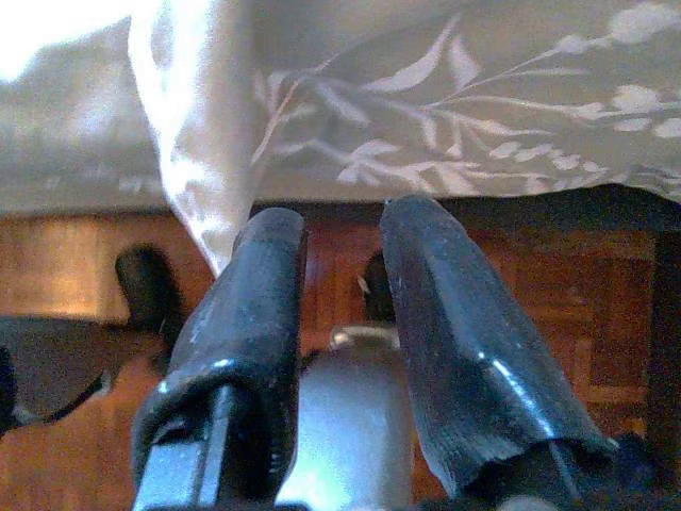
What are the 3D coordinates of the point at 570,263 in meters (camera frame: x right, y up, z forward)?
(0.367, -0.020, 0.673)

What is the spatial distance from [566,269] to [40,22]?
2.298 ft

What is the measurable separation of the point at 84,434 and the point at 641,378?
908 millimetres

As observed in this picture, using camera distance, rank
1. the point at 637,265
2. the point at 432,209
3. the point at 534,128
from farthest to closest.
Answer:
the point at 637,265, the point at 534,128, the point at 432,209

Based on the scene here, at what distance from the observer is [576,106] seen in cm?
23.7

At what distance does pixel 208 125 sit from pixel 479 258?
0.413 feet

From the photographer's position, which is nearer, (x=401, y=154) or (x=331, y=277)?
(x=401, y=154)

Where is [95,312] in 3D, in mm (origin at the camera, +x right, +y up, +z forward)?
(-385, -97, 675)

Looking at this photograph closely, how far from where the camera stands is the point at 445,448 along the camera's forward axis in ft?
0.218

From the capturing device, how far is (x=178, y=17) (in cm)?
14.6

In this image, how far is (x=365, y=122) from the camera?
25.3 cm

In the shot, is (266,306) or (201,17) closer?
(266,306)

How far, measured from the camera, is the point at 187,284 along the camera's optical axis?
65.8 centimetres

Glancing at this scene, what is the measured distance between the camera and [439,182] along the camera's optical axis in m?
0.312

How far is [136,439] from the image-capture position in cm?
6.2

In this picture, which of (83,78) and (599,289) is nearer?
(83,78)

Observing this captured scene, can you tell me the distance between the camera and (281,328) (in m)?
0.060

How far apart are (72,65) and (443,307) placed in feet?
0.728

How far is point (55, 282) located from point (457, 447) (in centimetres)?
75.3

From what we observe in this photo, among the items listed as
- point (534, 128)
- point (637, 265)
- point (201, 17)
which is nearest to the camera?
point (201, 17)

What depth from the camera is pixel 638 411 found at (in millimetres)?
689

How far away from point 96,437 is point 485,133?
0.751 metres

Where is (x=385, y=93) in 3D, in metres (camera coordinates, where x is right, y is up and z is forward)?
(0.025, 0.083, 0.226)
